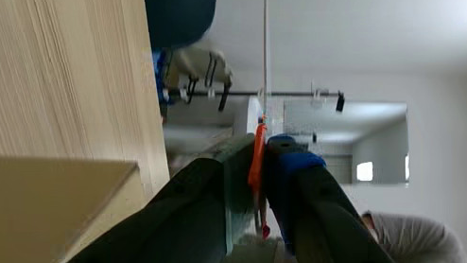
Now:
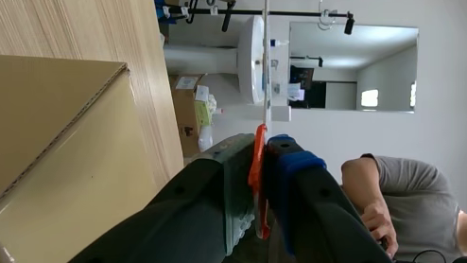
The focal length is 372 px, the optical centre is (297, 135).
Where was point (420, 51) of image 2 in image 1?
[410, 125]
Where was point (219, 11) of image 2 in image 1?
[216, 93]
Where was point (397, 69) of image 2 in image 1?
[389, 143]
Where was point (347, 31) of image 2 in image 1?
[339, 108]
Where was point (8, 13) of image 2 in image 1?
[30, 115]
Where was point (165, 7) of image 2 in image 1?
[165, 90]
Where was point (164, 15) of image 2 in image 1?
[163, 98]
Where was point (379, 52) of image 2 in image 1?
[371, 127]
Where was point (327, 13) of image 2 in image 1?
[319, 92]
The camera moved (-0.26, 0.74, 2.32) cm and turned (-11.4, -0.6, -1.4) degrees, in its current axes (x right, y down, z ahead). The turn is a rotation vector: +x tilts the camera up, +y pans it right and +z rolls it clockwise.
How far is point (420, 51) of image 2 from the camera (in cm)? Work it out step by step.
Same point in image 1: (410, 125)
Lens distortion: small
Without the rotation = (410, 125) rotated by (11.4, 0.6, 1.4) degrees = (418, 52)
Shift in x = 418 - 420 = -2 px, too small to triangulate
Depth ~ 242.4 cm
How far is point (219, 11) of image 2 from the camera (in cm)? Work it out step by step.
Same point in image 1: (216, 93)
Lens distortion: small
Without the rotation = (216, 93) rotated by (11.4, 0.6, 1.4) degrees = (219, 13)
Shift in y = 13 - 11 = 2 px, too small to triangulate
Depth ~ 175.8 cm
